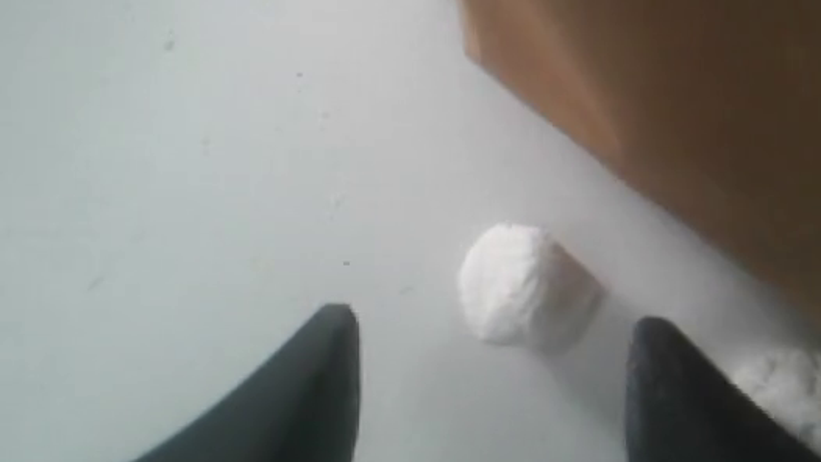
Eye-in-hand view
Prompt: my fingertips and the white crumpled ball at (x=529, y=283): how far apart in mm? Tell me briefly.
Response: approx 15 mm

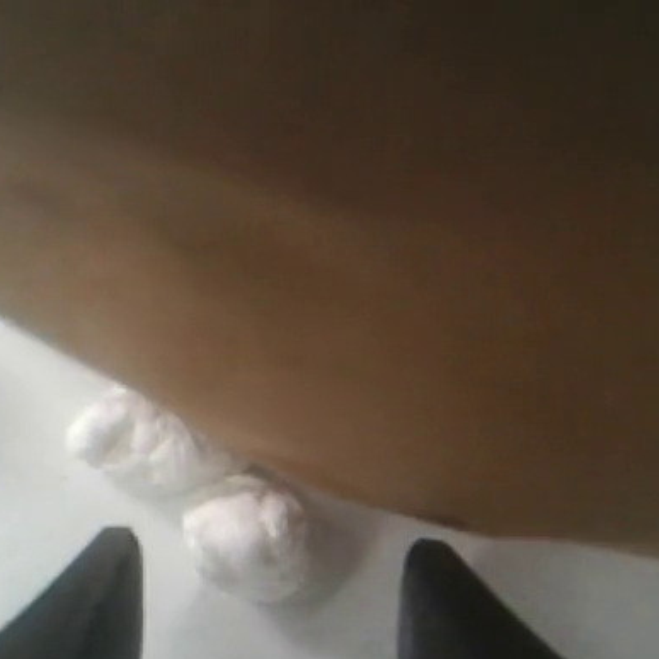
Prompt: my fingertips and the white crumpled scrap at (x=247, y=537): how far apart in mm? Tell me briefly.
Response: approx 13 mm

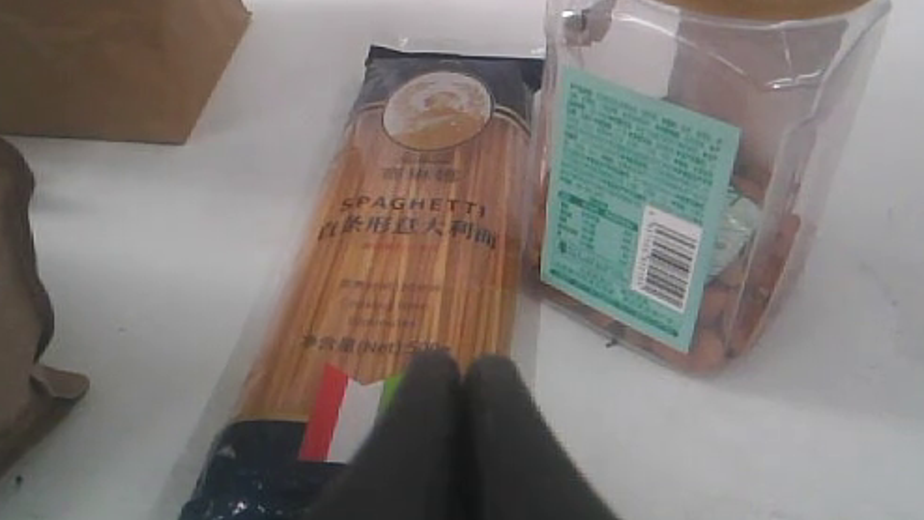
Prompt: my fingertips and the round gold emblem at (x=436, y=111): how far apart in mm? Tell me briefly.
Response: approx 321 mm

